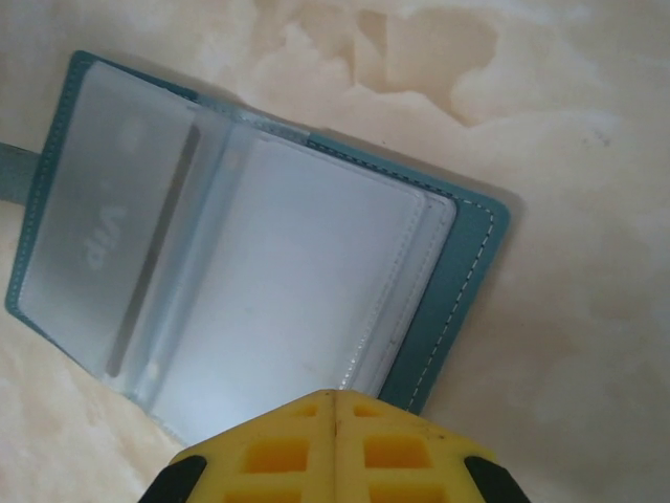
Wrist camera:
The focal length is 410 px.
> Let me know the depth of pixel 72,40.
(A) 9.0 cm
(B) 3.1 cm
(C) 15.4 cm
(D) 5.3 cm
(C) 15.4 cm
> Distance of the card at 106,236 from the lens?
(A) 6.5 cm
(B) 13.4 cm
(B) 13.4 cm
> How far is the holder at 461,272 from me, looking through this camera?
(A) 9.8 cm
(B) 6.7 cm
(A) 9.8 cm
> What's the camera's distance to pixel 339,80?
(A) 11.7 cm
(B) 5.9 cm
(A) 11.7 cm
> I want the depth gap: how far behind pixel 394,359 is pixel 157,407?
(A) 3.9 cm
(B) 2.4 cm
(B) 2.4 cm
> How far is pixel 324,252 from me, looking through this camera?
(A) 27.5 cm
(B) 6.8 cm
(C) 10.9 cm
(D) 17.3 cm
(C) 10.9 cm
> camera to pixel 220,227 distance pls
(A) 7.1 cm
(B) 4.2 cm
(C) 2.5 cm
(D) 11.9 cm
(D) 11.9 cm
